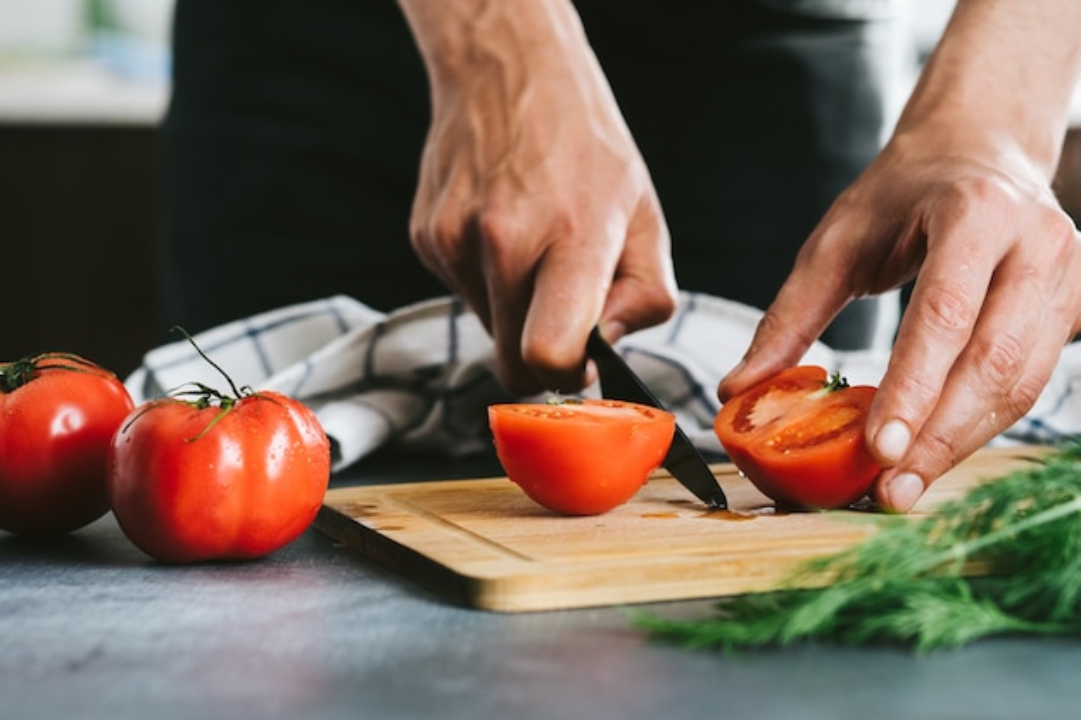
<question>Estimate the distance between the camera and the knife located at x=681, y=442. Measure in millimetres. Leave out the unit.</question>
<answer>989</answer>
<question>Estimate the distance between the camera and the whole red tomato located at x=218, y=475. Measure in millimetres. Leave out the unit.</question>
<answer>862</answer>
<question>Estimate the distance between the camera and the wooden cutting board located at x=601, y=546. Measure in millimetres. Leave out the unit.</question>
<answer>868</answer>
<question>Estimate the distance between the camera and the tomato half with seeds located at x=581, y=449. Measure in millimetres. Leave out the unit.</question>
<answer>929</answer>
